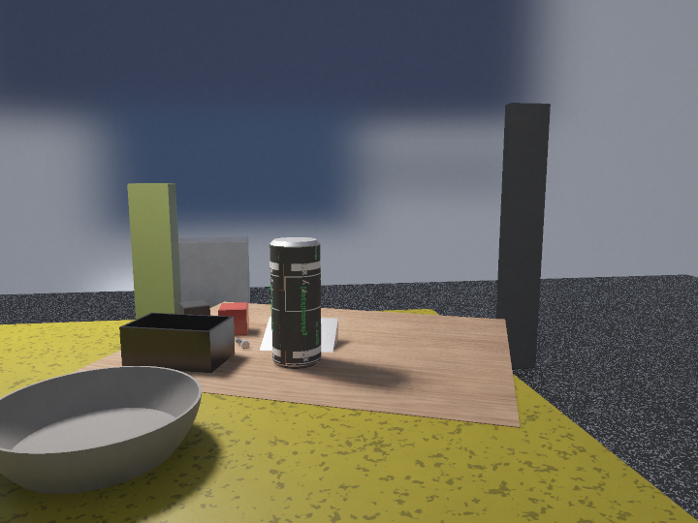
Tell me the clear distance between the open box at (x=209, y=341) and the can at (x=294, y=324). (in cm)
5.0
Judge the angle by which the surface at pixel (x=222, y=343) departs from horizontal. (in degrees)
90
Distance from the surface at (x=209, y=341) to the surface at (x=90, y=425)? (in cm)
14.4
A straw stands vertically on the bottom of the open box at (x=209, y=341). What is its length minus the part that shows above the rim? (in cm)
4.1
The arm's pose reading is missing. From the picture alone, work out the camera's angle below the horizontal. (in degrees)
9
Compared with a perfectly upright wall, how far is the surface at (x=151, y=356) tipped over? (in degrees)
0
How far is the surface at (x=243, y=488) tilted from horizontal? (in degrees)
0
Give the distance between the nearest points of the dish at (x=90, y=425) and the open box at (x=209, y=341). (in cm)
8.5
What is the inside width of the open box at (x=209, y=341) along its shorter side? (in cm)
5.6
